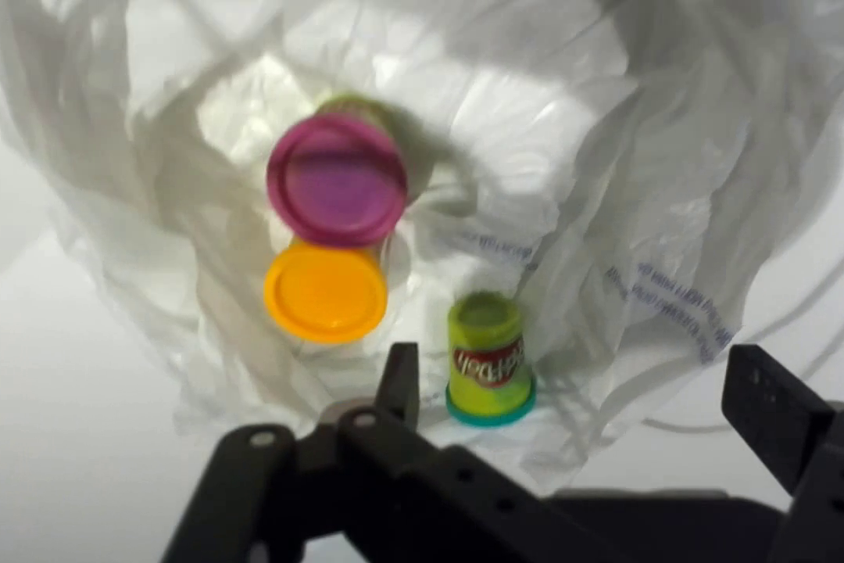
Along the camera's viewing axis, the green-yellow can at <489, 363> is 29.4 centimetres out.
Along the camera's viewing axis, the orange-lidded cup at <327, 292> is 24.0 centimetres out.
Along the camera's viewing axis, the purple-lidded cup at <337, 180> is 21.1 centimetres out.
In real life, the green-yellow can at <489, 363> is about 7.2 centimetres long.
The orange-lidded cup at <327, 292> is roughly 5.0 centimetres across.
